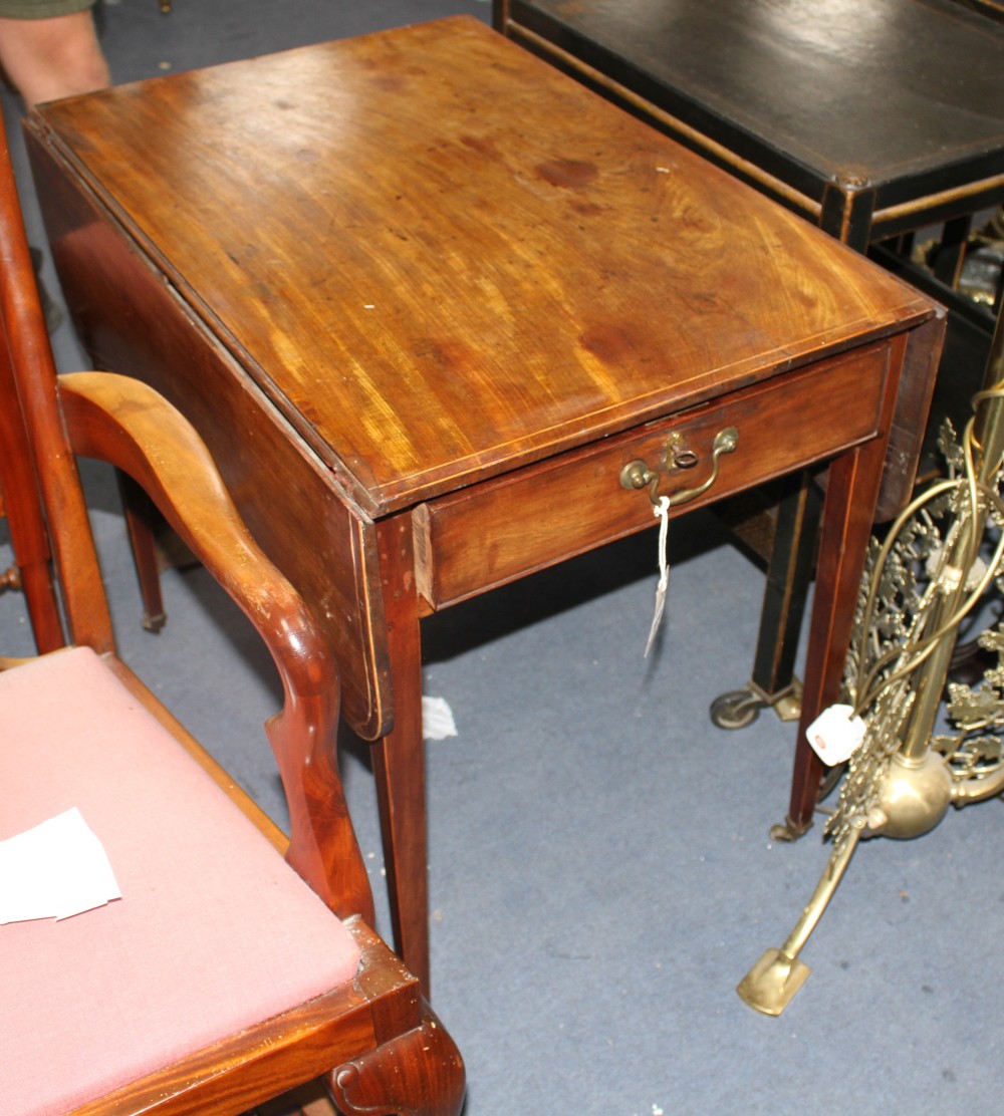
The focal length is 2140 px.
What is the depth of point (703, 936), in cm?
213.3
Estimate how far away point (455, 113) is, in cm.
207.9
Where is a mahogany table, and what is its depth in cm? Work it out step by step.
Location: (470, 339)
Edge pixels: (35, 172), (899, 500)
Size in pixels = √((899 - 35)² + (500 - 172)²) = 924 px
True size ≈ 77.7 cm
Distance = focal length × true size / size in pixels = 2140 × 77.7 / 924 = 180.0 cm
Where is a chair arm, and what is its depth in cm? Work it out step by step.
Location: (256, 590)
Edge pixels: (121, 376), (371, 916)
Size in pixels = √((371 - 121)² + (916 - 376)²) = 595 px
True size ≈ 43.3 cm
Distance = focal length × true size / size in pixels = 2140 × 43.3 / 595 = 155.7 cm
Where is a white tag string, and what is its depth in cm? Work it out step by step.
Location: (663, 569)
Edge pixels: (647, 657), (665, 496)
Size in pixels = √((665 - 647)² + (657 - 496)²) = 162 px
True size ≈ 13.2 cm
Distance = focal length × true size / size in pixels = 2140 × 13.2 / 162 = 174.4 cm
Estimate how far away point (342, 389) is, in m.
1.676
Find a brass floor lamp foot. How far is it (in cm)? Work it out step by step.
Location: (785, 960)
Edge pixels: (756, 1010), (858, 829)
Size in pixels = √((858 - 756)² + (1010 - 829)²) = 208 px
True size ≈ 20.2 cm
Distance = focal length × true size / size in pixels = 2140 × 20.2 / 208 = 207.8 cm
